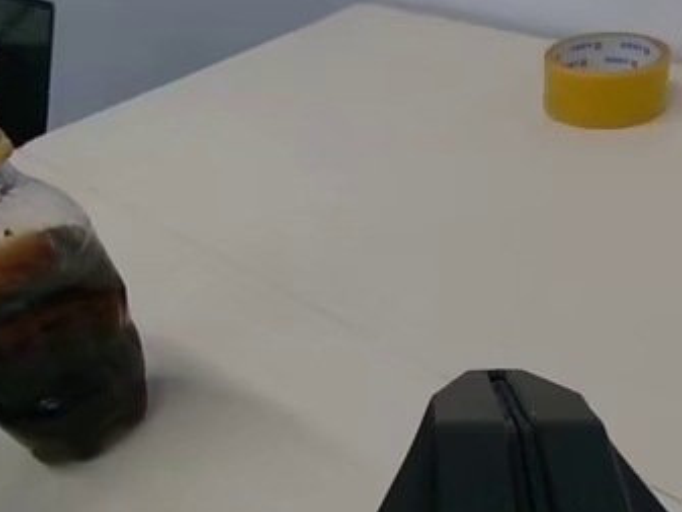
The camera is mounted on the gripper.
> With the camera turning leftward, would whatever is at the centre of the current view leave the shot earlier or later than the dark brown drink?
Earlier.
> If you packed items into a bag while scanning the picture left to right, would the yellow tape roll go in after the dark brown drink?
Yes.
> If you slide a sheet of paper up over the printed photo from its bottom edge, which of the yellow tape roll or the dark brown drink gets hidden first?
The dark brown drink.
> Which way should the yellow tape roll slide to reach the nearer side edge of the photo, right or left?
Right.
